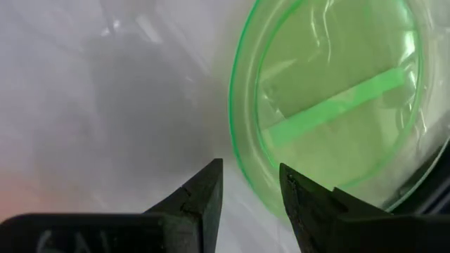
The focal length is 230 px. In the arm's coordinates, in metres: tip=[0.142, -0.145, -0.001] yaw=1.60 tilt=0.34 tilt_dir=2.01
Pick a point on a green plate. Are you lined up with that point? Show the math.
Green plate: pixel (331, 105)
Going straight down, the gripper lands at: (236, 155)
Gap right in the image: about 0.063 m
Gap up in the image: about 0.024 m
Image right, in the arm's axes = (cos(yaw), sin(yaw)) = (cos(1.60), sin(1.60)) = (-0.029, 1.000)
Image up, in the arm's axes = (-sin(yaw), cos(yaw)) = (-1.000, -0.029)
Move = gap right * image right + gap up * image up = 0.063 * (-0.029, 1.000) + 0.024 * (-1.000, -0.029) = (-0.026, 0.062) m
Goal = tip + move = (0.142, -0.145) + (-0.026, 0.062) = (0.116, -0.083) m
Length of the move = sqrt((-0.026)^2 + 0.062^2) = 0.067 m
Lined up (within 0.02 m)? 0.067 >= 0.02, so no
